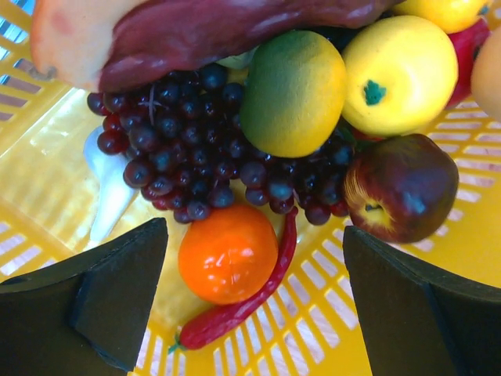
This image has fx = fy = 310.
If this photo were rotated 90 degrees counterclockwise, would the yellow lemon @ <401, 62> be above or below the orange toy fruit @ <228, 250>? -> Above
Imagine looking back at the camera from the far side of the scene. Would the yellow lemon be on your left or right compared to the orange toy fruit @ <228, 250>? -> Left
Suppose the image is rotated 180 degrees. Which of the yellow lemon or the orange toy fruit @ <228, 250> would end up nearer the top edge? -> The orange toy fruit
